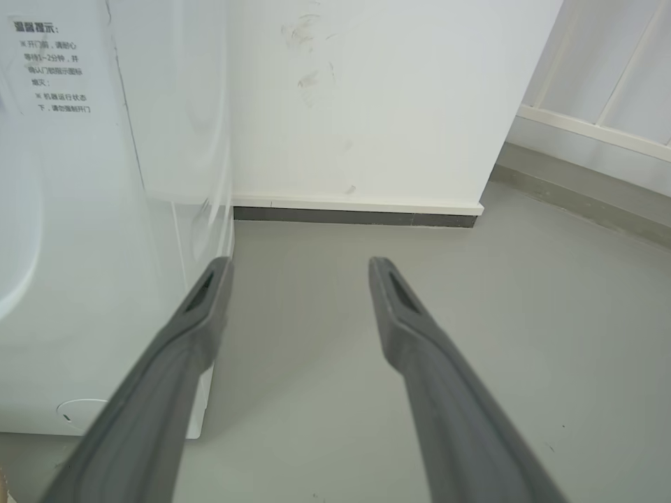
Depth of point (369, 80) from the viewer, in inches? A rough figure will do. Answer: 30 inches
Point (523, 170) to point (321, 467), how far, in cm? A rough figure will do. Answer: 122 centimeters
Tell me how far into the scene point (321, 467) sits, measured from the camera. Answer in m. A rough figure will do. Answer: 0.49 meters
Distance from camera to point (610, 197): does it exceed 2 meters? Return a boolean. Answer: false
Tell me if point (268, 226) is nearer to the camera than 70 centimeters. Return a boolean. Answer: false
